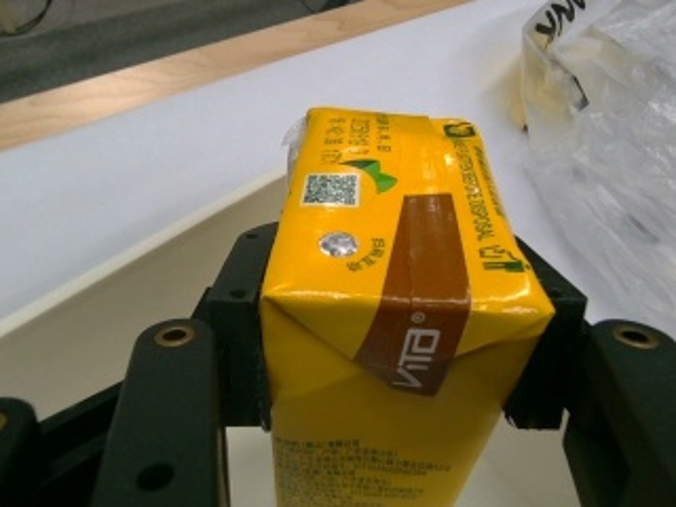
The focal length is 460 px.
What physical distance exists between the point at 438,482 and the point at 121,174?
0.232m

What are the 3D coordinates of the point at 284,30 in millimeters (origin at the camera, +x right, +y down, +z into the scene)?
(-45, -185, 378)

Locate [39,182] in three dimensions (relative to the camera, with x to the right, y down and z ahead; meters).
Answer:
(-0.161, -0.038, 0.242)

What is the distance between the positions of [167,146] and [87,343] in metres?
0.155

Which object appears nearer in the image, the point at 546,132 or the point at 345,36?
the point at 546,132

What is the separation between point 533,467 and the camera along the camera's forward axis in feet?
0.607

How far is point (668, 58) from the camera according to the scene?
1.326 ft

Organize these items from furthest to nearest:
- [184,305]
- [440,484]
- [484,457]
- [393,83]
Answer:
[393,83] > [484,457] > [184,305] > [440,484]

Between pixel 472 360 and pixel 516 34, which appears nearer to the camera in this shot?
pixel 472 360

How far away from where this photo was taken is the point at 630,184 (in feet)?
0.797

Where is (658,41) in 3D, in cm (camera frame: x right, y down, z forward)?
(28.1, -18.7, 40.7)

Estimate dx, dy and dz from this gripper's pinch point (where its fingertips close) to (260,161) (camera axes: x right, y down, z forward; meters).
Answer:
(-0.054, -0.058, 0.166)

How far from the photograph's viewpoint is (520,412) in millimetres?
83

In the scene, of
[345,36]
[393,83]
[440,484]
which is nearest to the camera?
[440,484]

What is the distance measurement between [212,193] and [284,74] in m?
0.115

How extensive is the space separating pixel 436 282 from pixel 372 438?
0.117 feet

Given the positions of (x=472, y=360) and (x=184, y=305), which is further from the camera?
(x=184, y=305)

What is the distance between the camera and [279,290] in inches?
2.71

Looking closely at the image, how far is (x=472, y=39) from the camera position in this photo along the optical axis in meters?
0.388

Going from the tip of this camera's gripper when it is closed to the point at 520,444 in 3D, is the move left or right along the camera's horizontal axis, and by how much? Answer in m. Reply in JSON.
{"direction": "right", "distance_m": 0.065}

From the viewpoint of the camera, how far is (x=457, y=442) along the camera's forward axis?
0.286 feet

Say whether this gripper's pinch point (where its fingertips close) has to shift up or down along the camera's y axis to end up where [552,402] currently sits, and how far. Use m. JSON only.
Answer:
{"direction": "down", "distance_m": 0.024}

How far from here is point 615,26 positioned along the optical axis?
16.06 inches

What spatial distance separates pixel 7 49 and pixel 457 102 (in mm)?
1378

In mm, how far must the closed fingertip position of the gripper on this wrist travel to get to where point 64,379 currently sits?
114

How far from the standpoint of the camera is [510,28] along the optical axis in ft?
1.335

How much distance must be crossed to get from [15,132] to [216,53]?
0.149 m
